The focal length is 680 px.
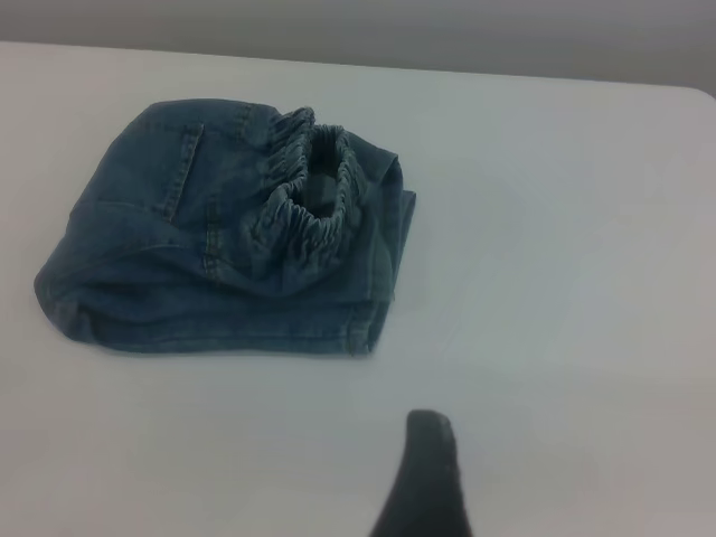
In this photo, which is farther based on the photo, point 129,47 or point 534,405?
point 129,47

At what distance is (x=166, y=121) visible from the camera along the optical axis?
0.61 meters

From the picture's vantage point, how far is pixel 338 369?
487 mm

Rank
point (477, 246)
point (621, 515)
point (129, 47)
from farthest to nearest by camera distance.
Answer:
point (129, 47) > point (477, 246) > point (621, 515)

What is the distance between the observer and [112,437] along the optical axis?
1.502ft

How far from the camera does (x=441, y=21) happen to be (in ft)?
2.59

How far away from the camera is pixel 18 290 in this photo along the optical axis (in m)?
0.54

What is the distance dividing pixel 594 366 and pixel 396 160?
0.24 m

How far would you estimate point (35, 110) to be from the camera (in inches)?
27.78

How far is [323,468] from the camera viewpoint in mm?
441

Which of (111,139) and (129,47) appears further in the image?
(129,47)

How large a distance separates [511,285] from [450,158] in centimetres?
16.4

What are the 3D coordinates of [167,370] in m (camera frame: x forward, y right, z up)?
(0.487, -0.132, -0.069)

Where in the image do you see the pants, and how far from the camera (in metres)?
(224,235), 0.524 metres

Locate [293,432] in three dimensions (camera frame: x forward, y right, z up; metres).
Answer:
(0.457, -0.039, -0.106)

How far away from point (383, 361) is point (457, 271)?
0.11 metres

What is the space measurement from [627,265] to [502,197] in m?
0.12

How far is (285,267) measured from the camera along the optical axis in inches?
19.84
